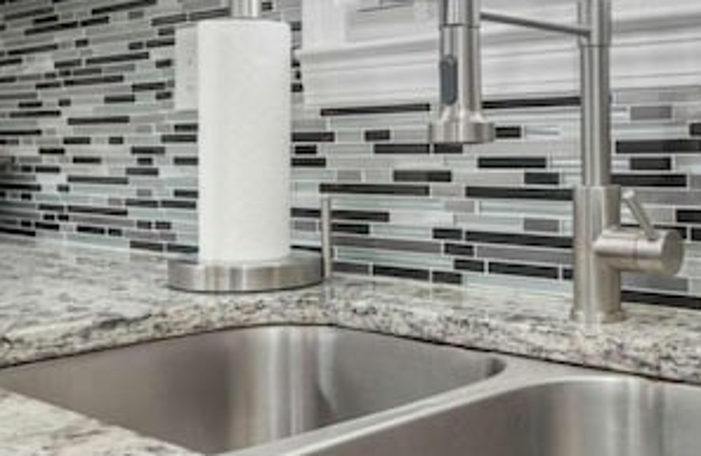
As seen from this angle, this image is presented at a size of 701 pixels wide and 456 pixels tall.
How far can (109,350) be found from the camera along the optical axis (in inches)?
43.5

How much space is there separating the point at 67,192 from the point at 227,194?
0.84 m

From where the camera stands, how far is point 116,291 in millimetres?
1306

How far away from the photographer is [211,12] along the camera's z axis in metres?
1.59

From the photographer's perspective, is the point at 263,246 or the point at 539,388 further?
the point at 263,246

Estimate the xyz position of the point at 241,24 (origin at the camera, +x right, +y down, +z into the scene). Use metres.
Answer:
(-0.13, -0.26, 1.23)

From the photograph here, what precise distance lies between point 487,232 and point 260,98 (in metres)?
0.33

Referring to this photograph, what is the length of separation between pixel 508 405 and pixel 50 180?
4.60 feet

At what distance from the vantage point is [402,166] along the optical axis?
4.33 ft

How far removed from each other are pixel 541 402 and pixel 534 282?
298 mm

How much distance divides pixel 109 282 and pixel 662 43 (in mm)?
816

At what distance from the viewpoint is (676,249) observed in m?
0.91

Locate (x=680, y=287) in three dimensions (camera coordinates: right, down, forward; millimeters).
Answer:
(356, 65, 1011)

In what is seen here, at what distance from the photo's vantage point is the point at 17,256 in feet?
5.79

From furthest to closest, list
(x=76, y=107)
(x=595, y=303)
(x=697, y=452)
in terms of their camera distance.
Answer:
(x=76, y=107) → (x=595, y=303) → (x=697, y=452)

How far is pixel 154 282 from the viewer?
1.38m

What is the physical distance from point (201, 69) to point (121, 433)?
26.0 inches

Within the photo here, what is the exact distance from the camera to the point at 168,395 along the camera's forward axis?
3.71ft

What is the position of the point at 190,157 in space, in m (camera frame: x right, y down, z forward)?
(-0.27, -0.12, 1.68)

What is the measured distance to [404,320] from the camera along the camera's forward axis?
1.09 metres

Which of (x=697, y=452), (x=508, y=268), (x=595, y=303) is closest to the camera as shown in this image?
(x=697, y=452)

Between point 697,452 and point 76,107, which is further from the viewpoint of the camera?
point 76,107

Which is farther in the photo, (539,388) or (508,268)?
(508,268)
